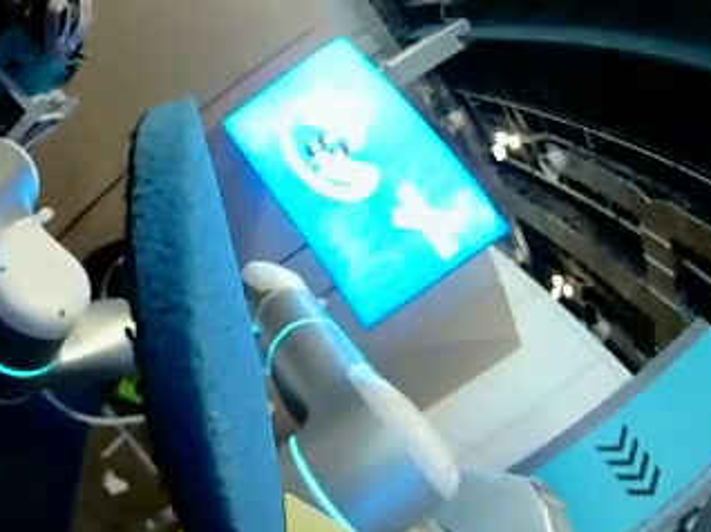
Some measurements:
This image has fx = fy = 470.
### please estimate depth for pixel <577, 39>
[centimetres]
450.6 centimetres

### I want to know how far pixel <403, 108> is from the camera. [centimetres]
171.2 centimetres

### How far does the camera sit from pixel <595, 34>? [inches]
168.3 inches

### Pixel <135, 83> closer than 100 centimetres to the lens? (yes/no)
no

